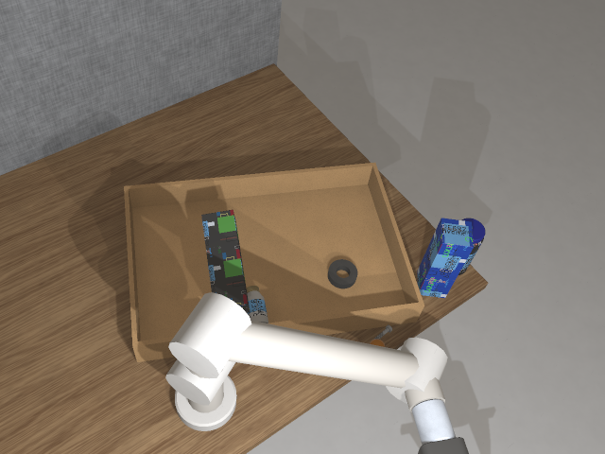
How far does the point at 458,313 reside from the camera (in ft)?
7.05

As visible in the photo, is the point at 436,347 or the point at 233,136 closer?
the point at 436,347

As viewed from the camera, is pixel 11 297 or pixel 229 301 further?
pixel 11 297

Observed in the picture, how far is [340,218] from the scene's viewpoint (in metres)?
1.56

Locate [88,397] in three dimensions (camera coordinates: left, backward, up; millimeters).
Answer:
(417, -1252, -332)

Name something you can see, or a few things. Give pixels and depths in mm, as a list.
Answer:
- bottle (256, 305): 1349 mm

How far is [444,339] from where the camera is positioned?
208.8 centimetres

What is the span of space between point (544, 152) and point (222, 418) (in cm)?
192.6

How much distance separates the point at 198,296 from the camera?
4.588 feet

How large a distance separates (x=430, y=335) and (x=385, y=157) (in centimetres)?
76.6

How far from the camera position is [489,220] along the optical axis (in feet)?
7.84

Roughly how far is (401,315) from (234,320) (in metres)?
0.50

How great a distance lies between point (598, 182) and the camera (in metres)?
2.55

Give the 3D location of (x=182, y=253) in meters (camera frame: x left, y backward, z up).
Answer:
(0.271, -1.457, -0.061)

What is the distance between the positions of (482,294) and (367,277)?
878 mm

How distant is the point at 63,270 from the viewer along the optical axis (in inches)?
55.47

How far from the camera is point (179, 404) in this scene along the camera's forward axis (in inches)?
48.24

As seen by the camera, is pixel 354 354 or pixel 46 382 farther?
pixel 46 382
